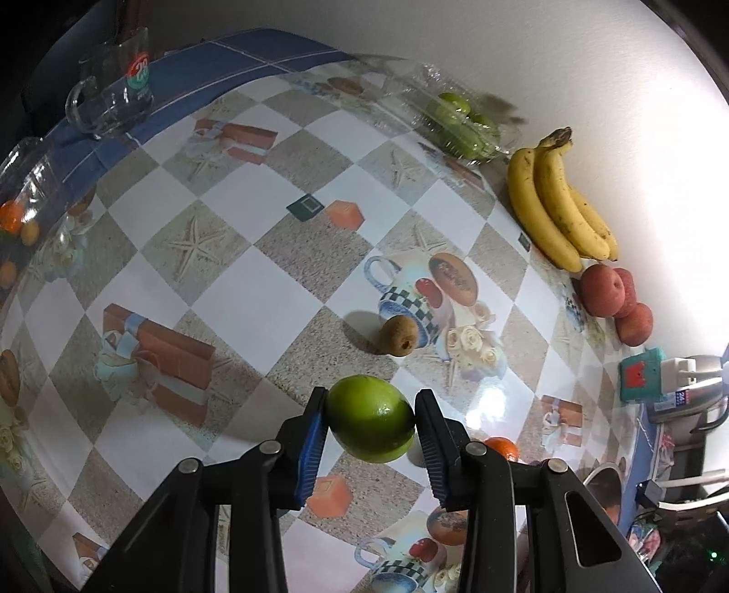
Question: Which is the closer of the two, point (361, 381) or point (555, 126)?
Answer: point (361, 381)

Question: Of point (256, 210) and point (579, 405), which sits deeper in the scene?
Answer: point (579, 405)

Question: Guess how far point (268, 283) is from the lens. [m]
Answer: 0.174 m

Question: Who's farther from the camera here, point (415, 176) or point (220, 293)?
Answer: point (415, 176)

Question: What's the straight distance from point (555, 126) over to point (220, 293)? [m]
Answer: 0.462 m

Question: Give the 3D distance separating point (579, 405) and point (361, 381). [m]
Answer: 0.290 m

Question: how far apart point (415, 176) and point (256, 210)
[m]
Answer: 0.154 m

